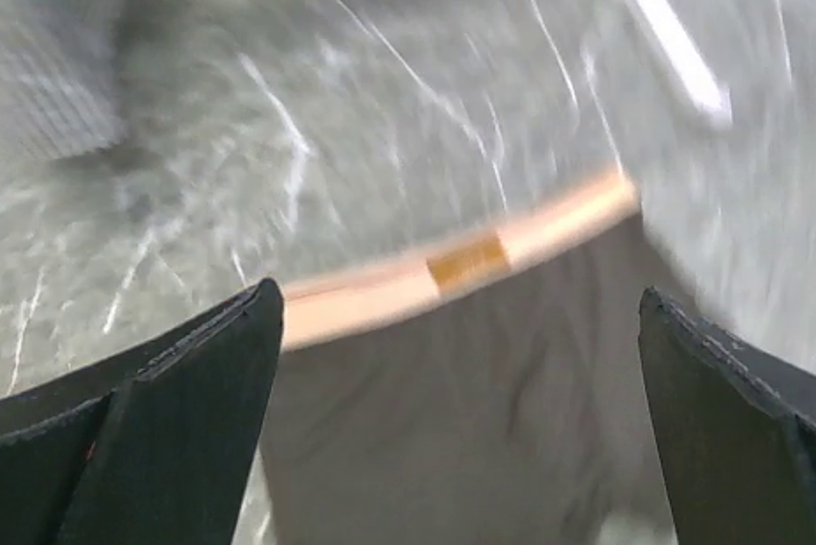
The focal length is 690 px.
Along the approach direction, how far must the gripper still advance to reach the sewn tan woven label? [cm] Number only.
21.0
